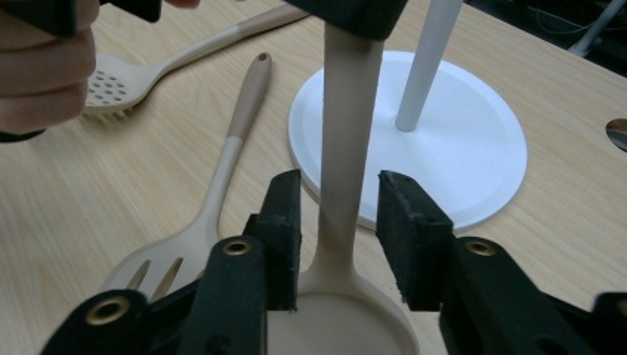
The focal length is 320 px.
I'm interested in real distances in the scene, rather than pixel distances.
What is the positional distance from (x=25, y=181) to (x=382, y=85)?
0.324 m

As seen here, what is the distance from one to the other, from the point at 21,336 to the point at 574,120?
1.558 ft

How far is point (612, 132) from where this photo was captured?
1.045 ft

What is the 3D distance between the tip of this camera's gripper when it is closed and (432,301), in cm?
4.8

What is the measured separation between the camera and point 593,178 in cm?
27.1

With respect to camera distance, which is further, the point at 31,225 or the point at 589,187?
the point at 589,187

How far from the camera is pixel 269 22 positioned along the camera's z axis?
0.372 m

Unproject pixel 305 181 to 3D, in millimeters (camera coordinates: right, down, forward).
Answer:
(-6, 3, 263)

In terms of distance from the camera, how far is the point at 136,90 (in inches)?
12.31

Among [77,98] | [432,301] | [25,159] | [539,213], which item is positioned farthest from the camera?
[25,159]

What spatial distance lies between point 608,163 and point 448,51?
0.187 m

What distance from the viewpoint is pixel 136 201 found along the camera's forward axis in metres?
0.255

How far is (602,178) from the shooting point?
0.890ft

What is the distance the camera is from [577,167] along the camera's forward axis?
0.277 meters

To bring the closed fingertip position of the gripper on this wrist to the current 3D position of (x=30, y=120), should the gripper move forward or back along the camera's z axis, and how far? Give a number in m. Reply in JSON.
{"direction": "forward", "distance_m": 0.035}

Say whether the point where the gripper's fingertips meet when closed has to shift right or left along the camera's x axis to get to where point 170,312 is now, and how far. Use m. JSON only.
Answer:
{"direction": "left", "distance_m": 0.036}

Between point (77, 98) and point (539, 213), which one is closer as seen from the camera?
point (77, 98)

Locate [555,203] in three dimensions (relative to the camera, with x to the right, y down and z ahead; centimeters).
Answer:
(19.6, 2.1, 25.7)

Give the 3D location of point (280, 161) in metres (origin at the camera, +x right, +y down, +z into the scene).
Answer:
(-0.028, -0.013, 0.277)

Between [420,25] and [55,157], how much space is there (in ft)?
1.341

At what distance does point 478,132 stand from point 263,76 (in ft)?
0.677

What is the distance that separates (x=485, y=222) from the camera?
0.809ft

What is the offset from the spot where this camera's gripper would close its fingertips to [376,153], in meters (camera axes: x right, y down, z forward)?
(0.045, -0.027, 0.159)

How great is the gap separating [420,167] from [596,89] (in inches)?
9.24

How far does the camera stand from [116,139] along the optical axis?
0.949 ft

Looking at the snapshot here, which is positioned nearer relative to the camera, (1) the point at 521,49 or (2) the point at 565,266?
(2) the point at 565,266

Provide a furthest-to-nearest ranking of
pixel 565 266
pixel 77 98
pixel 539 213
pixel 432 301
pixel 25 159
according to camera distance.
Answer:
pixel 25 159 > pixel 539 213 > pixel 565 266 > pixel 77 98 > pixel 432 301
